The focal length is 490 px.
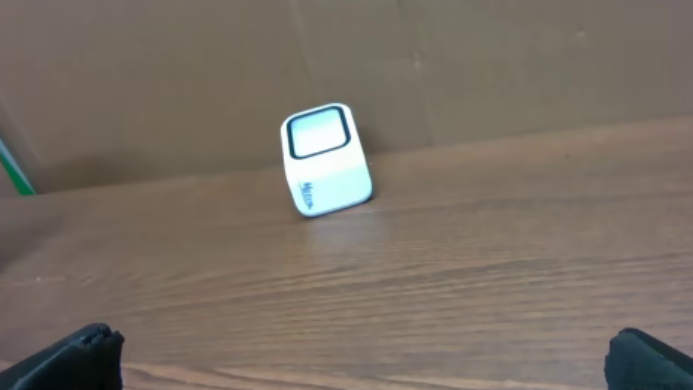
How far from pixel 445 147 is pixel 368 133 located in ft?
0.368

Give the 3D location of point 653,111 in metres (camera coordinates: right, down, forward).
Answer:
(0.357, -0.097, 0.536)

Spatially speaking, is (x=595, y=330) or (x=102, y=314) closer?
(x=595, y=330)

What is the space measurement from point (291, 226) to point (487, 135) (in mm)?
276

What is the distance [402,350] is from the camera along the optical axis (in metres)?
0.345

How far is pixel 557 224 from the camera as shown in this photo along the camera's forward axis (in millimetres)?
416

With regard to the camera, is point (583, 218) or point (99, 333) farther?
point (583, 218)

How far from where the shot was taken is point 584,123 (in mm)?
568

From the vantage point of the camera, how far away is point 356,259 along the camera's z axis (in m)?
0.461

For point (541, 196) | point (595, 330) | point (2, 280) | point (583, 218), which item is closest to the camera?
point (595, 330)

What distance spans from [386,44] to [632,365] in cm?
55.9

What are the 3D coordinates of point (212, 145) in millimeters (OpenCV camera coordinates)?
(-211, -79, 782)

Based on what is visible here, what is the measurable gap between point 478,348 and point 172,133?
24.95 inches

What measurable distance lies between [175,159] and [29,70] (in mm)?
289

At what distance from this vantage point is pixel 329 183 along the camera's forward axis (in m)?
0.537

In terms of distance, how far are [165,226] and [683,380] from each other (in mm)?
649

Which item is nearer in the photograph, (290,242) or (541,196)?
(541,196)

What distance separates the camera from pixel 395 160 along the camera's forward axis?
0.634 metres

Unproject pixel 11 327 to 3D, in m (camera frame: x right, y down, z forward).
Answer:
(-0.350, 0.138, 0.532)

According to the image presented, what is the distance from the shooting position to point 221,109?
738mm

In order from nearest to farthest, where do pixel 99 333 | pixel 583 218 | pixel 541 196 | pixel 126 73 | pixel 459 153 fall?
pixel 99 333 → pixel 583 218 → pixel 541 196 → pixel 459 153 → pixel 126 73

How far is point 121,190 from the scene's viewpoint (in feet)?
2.752

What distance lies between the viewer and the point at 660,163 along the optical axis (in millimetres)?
454
